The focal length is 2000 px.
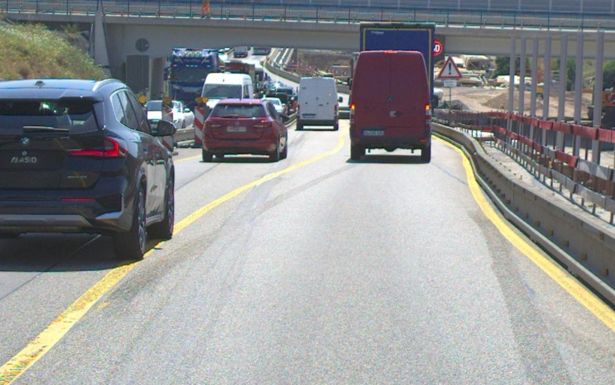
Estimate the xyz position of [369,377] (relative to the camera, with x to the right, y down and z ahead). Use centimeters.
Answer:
(34, 100, 1094)

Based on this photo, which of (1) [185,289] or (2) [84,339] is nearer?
(2) [84,339]

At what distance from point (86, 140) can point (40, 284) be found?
1456 millimetres

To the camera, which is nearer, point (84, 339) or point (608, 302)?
point (84, 339)

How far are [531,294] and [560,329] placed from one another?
223cm

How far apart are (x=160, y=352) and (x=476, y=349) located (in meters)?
1.91

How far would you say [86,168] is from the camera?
54.7ft

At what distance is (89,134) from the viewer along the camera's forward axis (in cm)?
1661

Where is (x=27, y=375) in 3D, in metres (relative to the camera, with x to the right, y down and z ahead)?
(-1.49, 0.97, 10.73)

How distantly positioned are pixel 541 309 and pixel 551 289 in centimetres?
152

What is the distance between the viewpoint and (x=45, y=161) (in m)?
16.6

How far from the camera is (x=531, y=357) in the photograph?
11.7 metres

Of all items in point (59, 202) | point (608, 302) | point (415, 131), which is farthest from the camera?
point (415, 131)

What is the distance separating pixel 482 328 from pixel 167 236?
23.7 feet

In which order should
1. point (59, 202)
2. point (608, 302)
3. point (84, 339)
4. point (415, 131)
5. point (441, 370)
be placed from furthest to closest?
point (415, 131)
point (59, 202)
point (608, 302)
point (84, 339)
point (441, 370)

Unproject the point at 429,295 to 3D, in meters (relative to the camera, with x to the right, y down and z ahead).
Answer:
(0.93, 0.77, 15.22)

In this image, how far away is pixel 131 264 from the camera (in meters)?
17.5

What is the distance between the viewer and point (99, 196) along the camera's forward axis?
16600 mm

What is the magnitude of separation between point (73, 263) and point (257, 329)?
480 centimetres

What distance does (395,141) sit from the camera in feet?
154

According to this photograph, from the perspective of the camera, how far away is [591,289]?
1586 centimetres

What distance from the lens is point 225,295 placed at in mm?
14973

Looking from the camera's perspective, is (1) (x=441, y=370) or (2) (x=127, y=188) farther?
(2) (x=127, y=188)
